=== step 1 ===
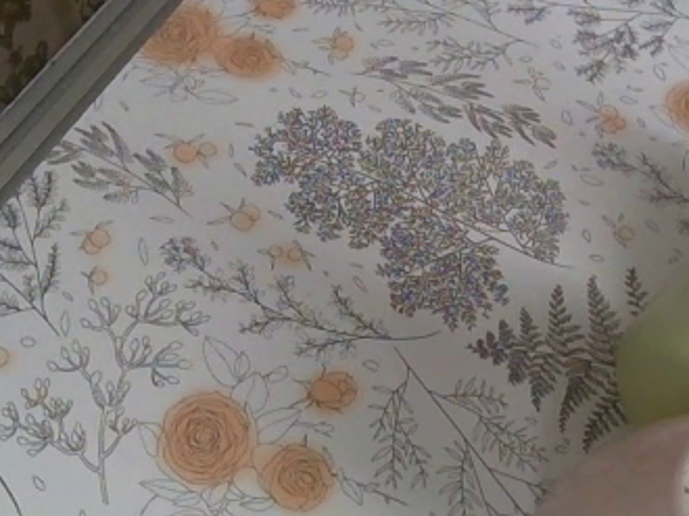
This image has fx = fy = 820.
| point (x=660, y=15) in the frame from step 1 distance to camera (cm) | 46.1 |
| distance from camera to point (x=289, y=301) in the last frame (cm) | 36.5 |
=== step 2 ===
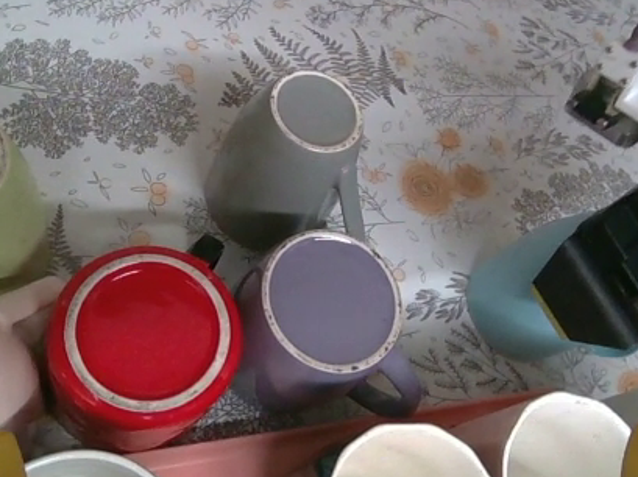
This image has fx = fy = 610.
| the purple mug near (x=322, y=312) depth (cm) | 29.2 |
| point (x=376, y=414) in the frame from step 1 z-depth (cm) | 34.3 |
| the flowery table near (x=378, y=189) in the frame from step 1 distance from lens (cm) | 39.6 |
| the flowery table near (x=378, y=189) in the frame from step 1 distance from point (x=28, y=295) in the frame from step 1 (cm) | 17.0 |
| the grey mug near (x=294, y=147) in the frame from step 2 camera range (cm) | 30.4 |
